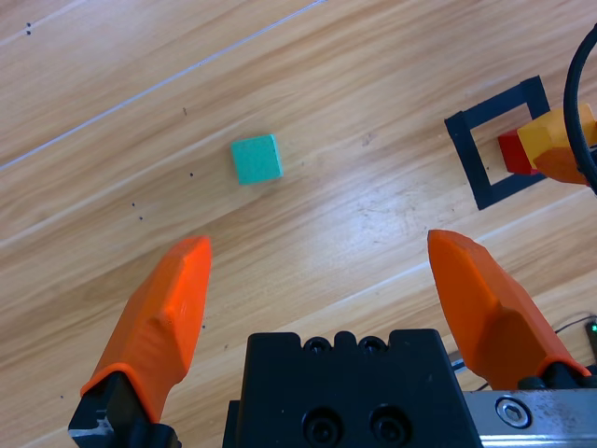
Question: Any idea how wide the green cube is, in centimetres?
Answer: roughly 4.2 cm

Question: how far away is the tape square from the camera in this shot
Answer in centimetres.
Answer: roughly 37.2 cm

